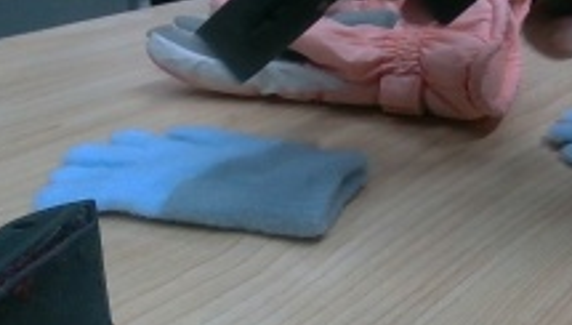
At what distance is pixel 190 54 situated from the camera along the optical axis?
33.6 cm

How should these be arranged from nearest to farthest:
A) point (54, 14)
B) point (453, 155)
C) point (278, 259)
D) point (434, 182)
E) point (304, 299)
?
point (304, 299) < point (278, 259) < point (434, 182) < point (453, 155) < point (54, 14)

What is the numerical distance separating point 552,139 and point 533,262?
0.339 feet

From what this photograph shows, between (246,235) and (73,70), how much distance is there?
0.236m

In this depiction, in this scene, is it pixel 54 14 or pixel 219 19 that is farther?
pixel 54 14

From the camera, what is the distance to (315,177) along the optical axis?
0.238 meters

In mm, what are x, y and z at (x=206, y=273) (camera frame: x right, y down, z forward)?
(-28, 39, 206)

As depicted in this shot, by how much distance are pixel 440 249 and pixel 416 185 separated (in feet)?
0.155

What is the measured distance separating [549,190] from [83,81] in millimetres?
286

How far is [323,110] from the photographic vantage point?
0.326m

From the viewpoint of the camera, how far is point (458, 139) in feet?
0.947

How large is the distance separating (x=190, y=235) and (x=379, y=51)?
0.475 ft

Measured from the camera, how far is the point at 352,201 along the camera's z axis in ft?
0.800

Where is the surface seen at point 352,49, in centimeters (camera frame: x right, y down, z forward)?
(3.6, -5.9, 30.6)

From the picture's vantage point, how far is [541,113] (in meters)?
0.312

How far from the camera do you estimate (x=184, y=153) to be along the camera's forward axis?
10.56 inches

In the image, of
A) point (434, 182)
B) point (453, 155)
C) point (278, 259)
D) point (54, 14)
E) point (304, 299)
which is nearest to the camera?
point (304, 299)

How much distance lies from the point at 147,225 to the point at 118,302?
0.148 ft

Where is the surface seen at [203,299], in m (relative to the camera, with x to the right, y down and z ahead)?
(-0.027, 0.046, 0.194)

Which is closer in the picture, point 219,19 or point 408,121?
point 219,19

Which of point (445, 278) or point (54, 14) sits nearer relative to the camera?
point (445, 278)

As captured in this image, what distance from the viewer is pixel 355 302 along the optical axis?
0.619 ft

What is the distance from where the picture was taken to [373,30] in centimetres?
32.2
